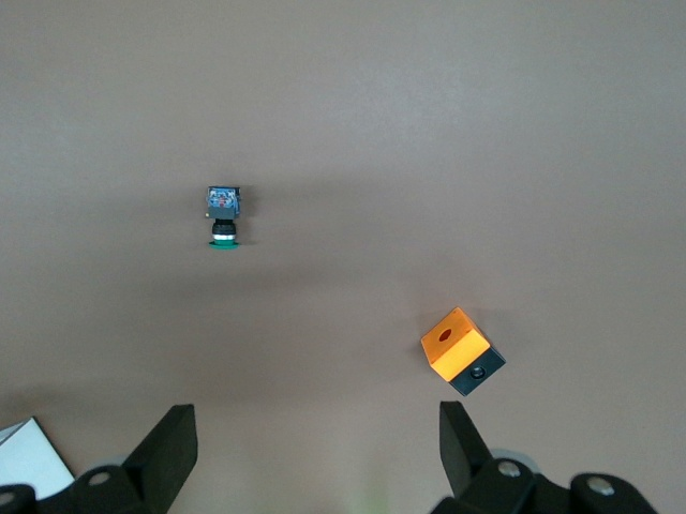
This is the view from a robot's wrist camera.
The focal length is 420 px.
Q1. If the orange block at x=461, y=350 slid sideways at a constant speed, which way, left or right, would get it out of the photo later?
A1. Left

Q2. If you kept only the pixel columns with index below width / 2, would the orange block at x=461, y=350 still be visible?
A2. No

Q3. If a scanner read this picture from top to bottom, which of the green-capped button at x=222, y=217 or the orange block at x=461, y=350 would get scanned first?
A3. The green-capped button

